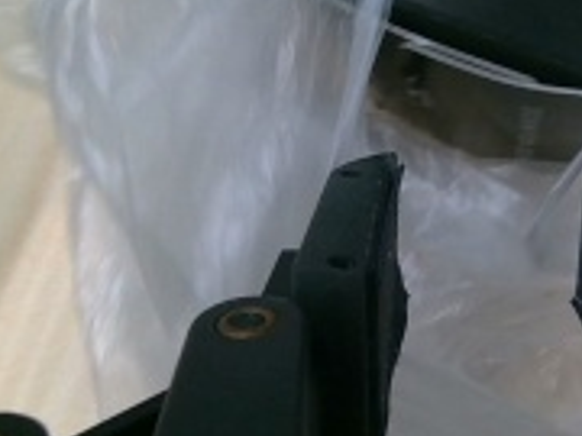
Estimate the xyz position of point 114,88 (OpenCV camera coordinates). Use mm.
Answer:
(-36, -28, 159)

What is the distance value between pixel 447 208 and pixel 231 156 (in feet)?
0.154

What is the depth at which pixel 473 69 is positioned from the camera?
0.440 ft

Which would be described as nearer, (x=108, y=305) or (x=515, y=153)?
(x=515, y=153)

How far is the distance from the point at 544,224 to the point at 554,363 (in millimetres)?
25

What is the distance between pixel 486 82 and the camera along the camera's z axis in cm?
13.4

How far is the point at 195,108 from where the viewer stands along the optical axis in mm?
154

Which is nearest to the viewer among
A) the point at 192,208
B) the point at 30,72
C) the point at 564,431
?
the point at 564,431

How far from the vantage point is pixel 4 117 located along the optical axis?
0.171 m

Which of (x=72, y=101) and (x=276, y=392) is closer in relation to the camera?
(x=276, y=392)

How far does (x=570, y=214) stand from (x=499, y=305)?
0.022 metres

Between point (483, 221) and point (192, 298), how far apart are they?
0.060m

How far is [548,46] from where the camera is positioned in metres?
0.127

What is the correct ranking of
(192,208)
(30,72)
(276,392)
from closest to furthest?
(276,392)
(192,208)
(30,72)

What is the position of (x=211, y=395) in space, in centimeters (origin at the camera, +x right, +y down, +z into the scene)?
(-0.7, 1.6, 6.7)

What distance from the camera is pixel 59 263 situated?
0.162 m

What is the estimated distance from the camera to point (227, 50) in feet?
0.505

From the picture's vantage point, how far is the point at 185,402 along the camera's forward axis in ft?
0.218

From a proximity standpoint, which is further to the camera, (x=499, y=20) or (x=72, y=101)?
(x=72, y=101)

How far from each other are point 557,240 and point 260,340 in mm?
71

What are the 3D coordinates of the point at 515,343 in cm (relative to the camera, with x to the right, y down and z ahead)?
(4.0, 2.3, 12.1)

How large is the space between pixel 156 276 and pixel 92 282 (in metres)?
0.017

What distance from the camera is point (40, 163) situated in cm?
16.7
